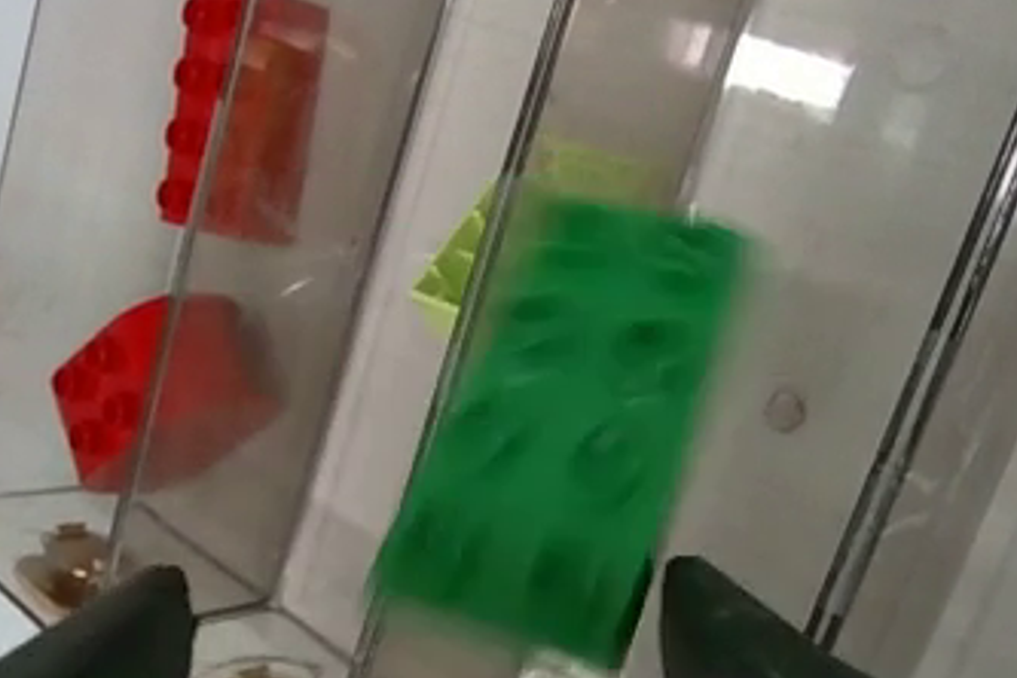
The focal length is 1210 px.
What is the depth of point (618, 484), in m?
0.151
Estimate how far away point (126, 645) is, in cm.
12.3
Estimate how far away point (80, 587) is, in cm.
32.5
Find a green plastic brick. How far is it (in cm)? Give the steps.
Pixel: (532, 517)
Edges: (458, 384), (682, 455)
Span in pixels = √((682 - 458)² + (455 - 384)²) = 235 px
Real span ≈ 3.1 cm
Depth = focal length · real span / span in pixels = 1210 · 3.1 / 235 = 16.0 cm
